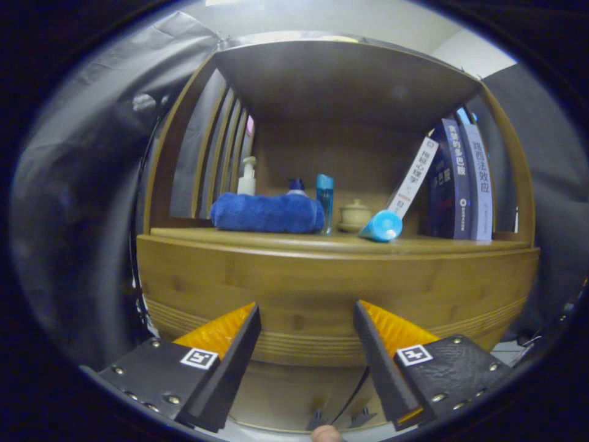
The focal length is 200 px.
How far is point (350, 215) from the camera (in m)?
0.428
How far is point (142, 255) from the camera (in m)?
0.158
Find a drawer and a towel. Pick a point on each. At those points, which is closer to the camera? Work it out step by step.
Drawer: pixel (334, 288), depth: about 15.5 cm
Towel: pixel (267, 213), depth: about 27.5 cm
Depths: 15.5 < 27.5
Answer: drawer
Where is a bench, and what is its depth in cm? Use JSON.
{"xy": [463, 245], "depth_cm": 16.8}
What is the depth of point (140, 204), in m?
0.446
